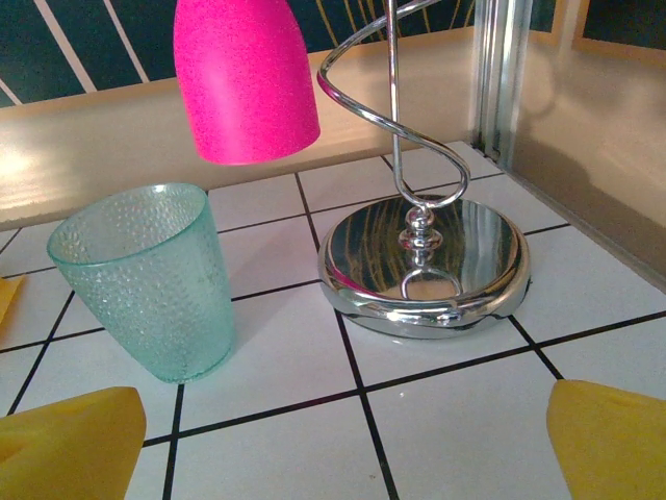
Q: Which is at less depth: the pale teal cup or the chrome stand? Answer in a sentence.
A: Out of the pale teal cup and the chrome stand, closest to the camera is the pale teal cup.
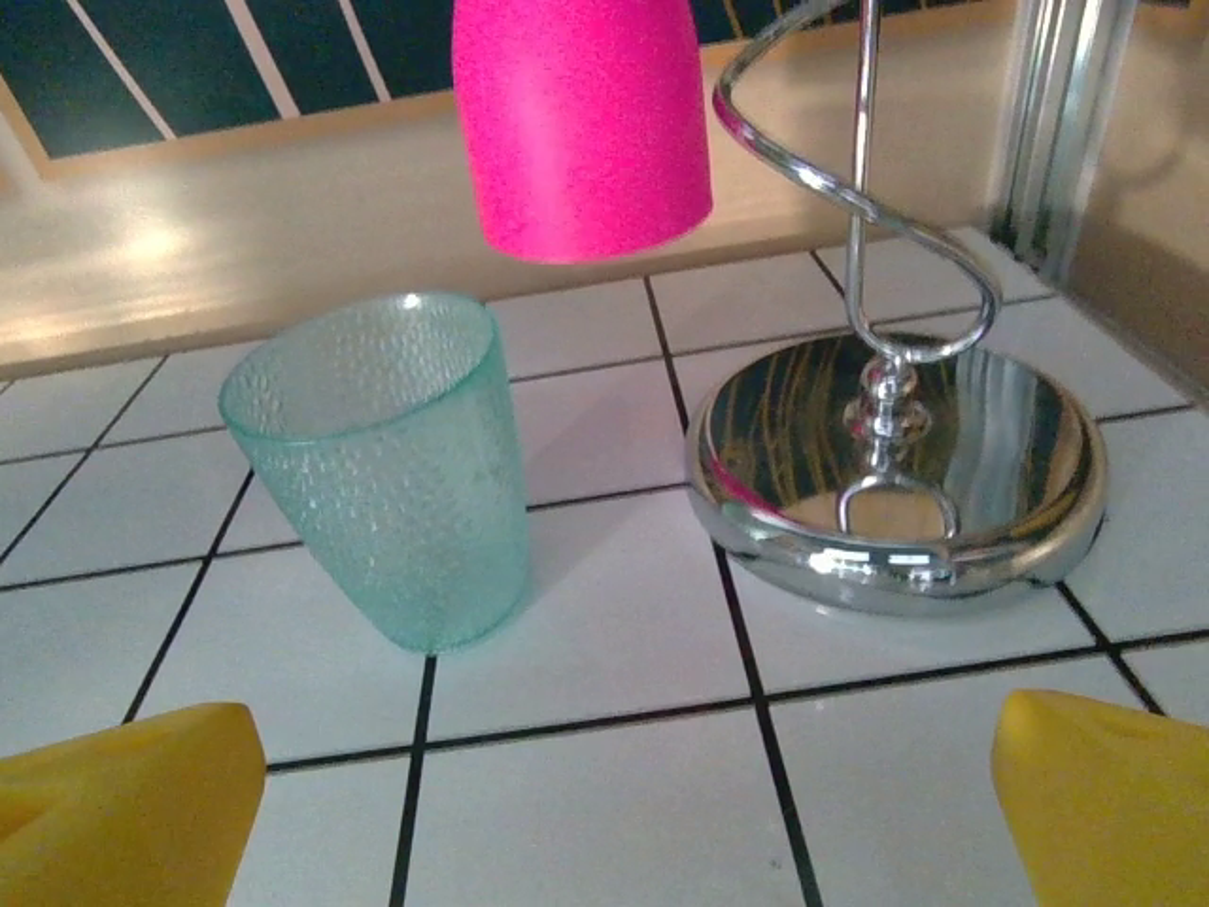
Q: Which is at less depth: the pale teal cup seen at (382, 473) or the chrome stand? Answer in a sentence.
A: Out of the pale teal cup seen at (382, 473) and the chrome stand, closest to the camera is the pale teal cup.
